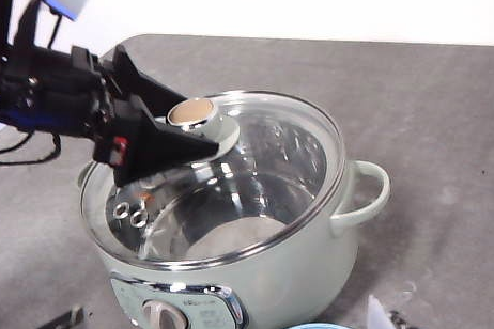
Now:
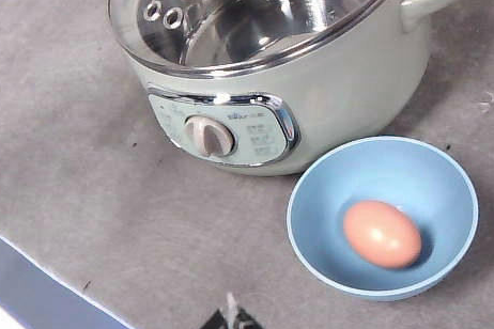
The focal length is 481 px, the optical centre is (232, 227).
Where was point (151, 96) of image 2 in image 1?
[113, 280]
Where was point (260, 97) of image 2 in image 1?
[212, 288]
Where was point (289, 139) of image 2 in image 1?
[238, 322]
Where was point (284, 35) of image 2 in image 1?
[235, 223]
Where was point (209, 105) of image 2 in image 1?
[166, 292]
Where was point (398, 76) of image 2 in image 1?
[331, 270]
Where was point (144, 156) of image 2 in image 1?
[99, 326]
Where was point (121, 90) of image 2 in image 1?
[82, 260]
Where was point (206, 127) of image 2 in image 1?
[163, 311]
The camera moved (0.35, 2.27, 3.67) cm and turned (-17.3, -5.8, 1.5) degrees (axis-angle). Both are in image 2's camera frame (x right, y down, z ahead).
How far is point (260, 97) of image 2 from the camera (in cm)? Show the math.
Same point in image 1: (212, 288)
Lens distortion: small
With the camera's turn undone = (212, 288) rotated by (17.3, 5.8, -1.5) degrees = (261, 141)
Disparity in y = 141 - 97 = 44 px
Pixels from centre = 141 - 227 = -86 px
Depth = (focal length × move down - pixels from centre × move ahead) / disparity = (481 × 2.27 - (-86) × 3.67) / 44 = (1091.87 - (-315.62)) / 44 = 1407.49 / 44 = 32.0 cm
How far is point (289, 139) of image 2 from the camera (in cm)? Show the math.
Same point in image 1: (238, 322)
Lens distortion: small
With the camera's turn undone = (238, 322) rotated by (17.3, 5.8, -1.5) degrees = (287, 175)
Disparity in y = 175 - 139 = 36 px
Pixels from centre = 175 - 227 = -52 px
Depth = (focal length × move down - pixels from centre × move ahead) / disparity = (481 × 2.27 - (-52) × 3.67) / 36 = (1091.87 - (-190.84)) / 36 = 1282.71 / 36 = 35.6 cm
